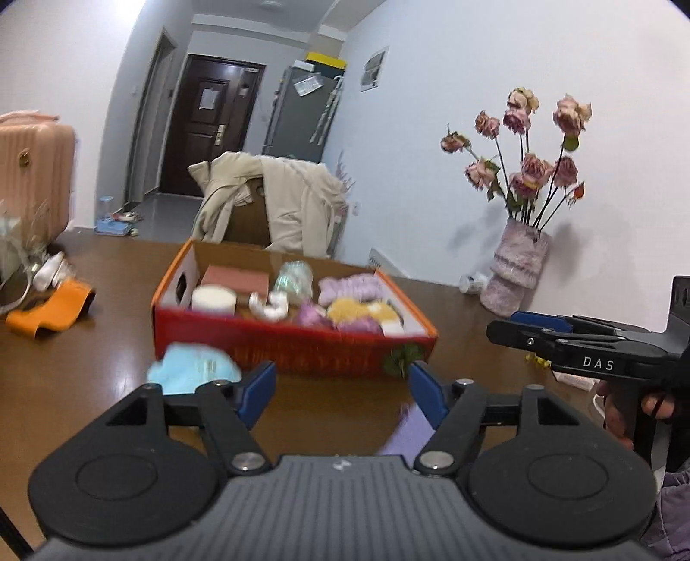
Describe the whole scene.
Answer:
A black gripper with blue fingertips reaches over a brown table, where a red-sided box holds an assortment of small items. A chair draped with a pale coat stands behind the table, with a pinkish suitcase on the left and a vase of dried-looking pink flowers on the right. Another black gripper device comes in from the right, and a dark door is visible in the background.
What's the length of the vector from the point at [611, 216] to the point at [409, 319]? (Unit: meters)
Answer:
0.58
The point at [198, 143] to the beige coat near [295, 209], how far? (Unit: meters)
Answer:
3.85
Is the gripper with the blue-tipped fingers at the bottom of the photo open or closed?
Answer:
It is open.
Do you think the beige coat near [295, 209] or the point at [611, 216] is closer to the camera?
Answer:
point at [611, 216]
Less than 3 metres between the lens and the point at [179, 162]?
Answer:
no
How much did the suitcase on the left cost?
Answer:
I can't tell from the photo what the suitcase cost.
